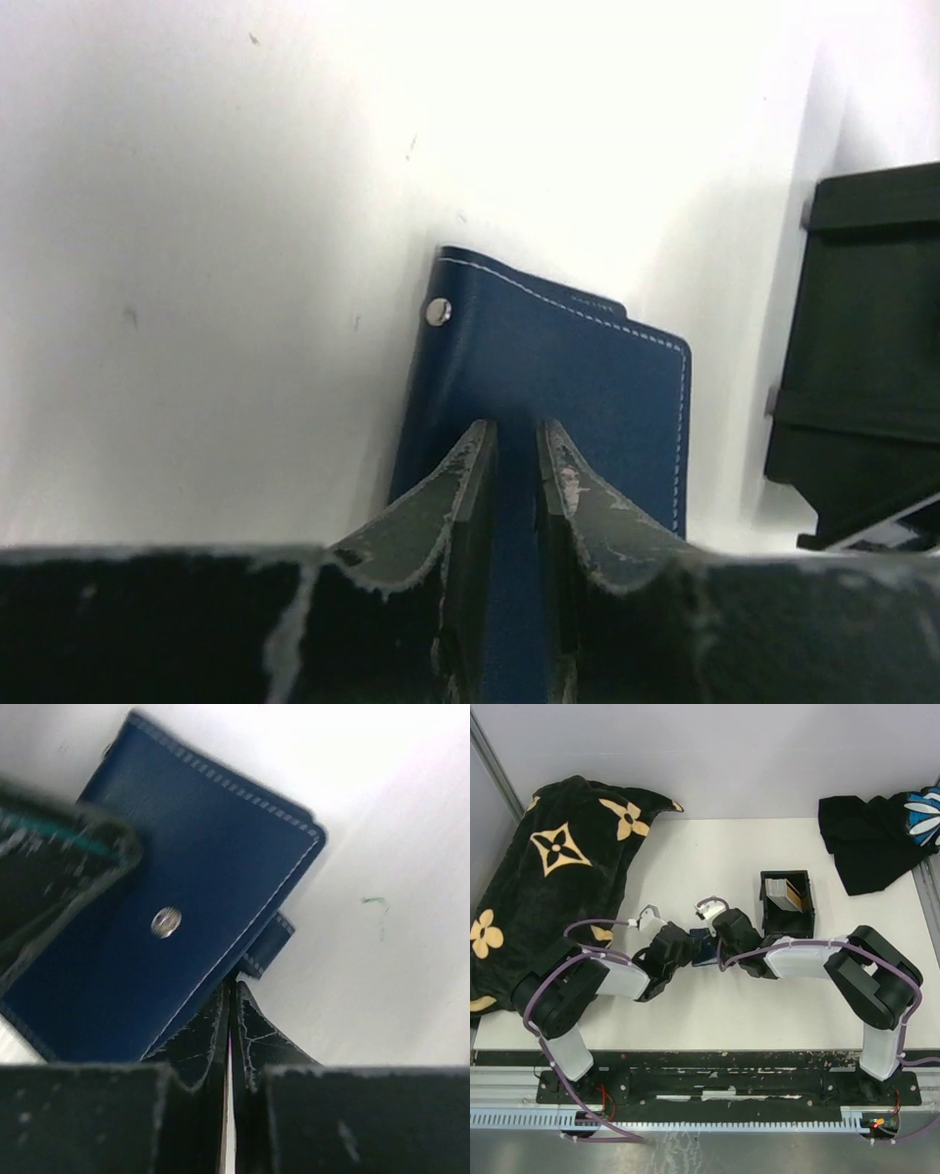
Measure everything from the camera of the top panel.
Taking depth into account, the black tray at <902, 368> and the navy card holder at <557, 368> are 16.4 cm apart.
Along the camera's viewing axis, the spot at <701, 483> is 23.7 cm out.
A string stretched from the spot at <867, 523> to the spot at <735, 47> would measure 18.9 cm.
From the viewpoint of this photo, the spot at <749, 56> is 24.3 cm away.
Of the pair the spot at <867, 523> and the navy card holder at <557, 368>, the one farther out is the spot at <867, 523>.
